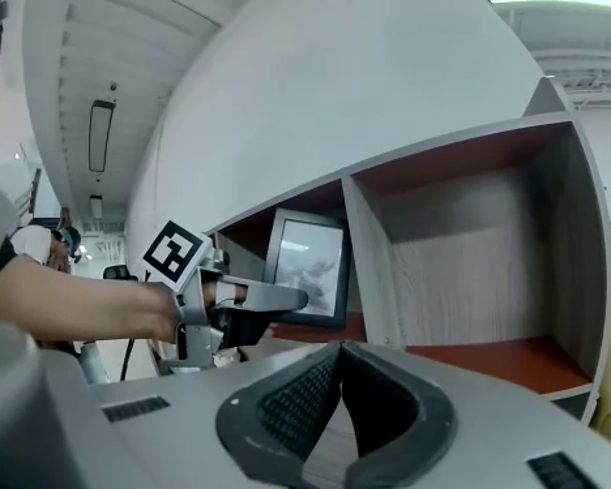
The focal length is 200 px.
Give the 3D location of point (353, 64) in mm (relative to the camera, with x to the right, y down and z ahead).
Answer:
(90, -404, 340)

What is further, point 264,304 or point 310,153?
point 310,153

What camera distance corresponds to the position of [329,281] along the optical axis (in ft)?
0.828

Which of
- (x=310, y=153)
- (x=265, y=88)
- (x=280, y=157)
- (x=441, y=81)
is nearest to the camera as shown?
(x=441, y=81)

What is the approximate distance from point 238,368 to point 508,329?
0.356 m

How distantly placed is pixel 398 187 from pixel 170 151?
149.6 cm

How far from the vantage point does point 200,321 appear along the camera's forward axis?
0.189 meters

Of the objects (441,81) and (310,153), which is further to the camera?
(310,153)

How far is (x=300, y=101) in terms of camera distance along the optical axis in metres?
0.433

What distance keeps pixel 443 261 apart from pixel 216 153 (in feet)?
2.635

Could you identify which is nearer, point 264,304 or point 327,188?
point 264,304

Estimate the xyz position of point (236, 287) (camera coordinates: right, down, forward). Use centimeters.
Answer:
(-7.7, 4.8, 21.8)

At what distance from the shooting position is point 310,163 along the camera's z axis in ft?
1.360

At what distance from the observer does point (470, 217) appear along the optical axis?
0.227m

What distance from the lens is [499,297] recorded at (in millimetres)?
200

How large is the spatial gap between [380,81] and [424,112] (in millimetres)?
123

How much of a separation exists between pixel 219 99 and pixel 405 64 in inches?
30.29

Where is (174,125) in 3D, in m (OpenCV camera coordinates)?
(-0.959, -0.825, 1.186)

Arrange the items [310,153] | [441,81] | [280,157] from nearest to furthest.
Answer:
[441,81], [310,153], [280,157]

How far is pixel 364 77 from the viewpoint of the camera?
325 millimetres

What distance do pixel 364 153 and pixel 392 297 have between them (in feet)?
0.854

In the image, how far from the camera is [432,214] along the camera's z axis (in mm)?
262

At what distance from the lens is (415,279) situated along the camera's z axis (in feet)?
0.927
